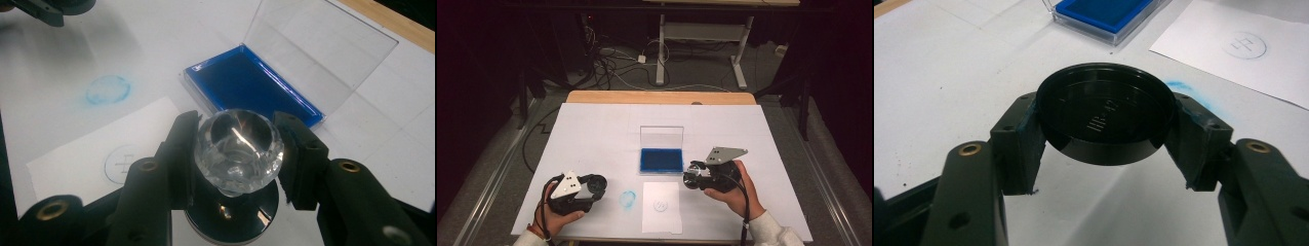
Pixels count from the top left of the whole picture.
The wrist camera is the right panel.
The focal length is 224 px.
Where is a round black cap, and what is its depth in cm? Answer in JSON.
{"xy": [1107, 112], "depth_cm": 9.7}
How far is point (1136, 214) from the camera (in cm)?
13.4
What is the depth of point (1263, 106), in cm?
16.8
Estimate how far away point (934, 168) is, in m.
0.163
